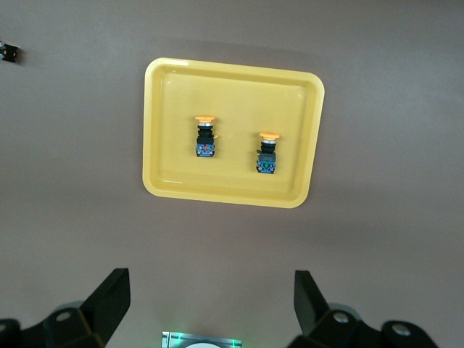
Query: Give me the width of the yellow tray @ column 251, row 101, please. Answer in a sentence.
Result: The breadth of the yellow tray @ column 251, row 101 is about 32.9 cm.
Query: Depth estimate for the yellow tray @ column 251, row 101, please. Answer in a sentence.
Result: By my estimate, the yellow tray @ column 251, row 101 is 55.0 cm from the camera.
